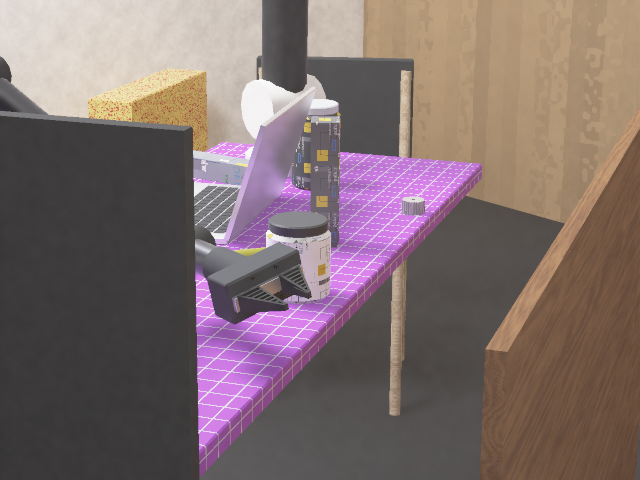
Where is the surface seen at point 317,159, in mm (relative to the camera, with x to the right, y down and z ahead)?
(-4, -118, 2094)

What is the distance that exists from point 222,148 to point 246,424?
1236mm

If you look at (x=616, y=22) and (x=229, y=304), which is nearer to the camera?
(x=229, y=304)

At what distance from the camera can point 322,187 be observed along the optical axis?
2106 millimetres

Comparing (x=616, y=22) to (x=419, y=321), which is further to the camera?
(x=616, y=22)

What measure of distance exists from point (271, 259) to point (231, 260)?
56 mm

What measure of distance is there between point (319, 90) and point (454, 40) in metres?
3.172

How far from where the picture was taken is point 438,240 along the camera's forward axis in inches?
202.34

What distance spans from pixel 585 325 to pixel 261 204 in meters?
0.678

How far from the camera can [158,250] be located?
4.444ft

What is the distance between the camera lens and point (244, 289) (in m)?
1.653

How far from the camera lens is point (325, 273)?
189.1 cm

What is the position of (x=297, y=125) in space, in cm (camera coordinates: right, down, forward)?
(-3.6, -18.5, 231.6)

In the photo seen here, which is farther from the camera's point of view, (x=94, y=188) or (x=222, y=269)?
(x=222, y=269)

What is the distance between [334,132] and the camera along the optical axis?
208.1 cm

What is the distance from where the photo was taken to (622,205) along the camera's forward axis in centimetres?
204.1

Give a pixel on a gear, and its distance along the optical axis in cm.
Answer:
(413, 206), 229.8 cm

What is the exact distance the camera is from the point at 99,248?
137.5cm
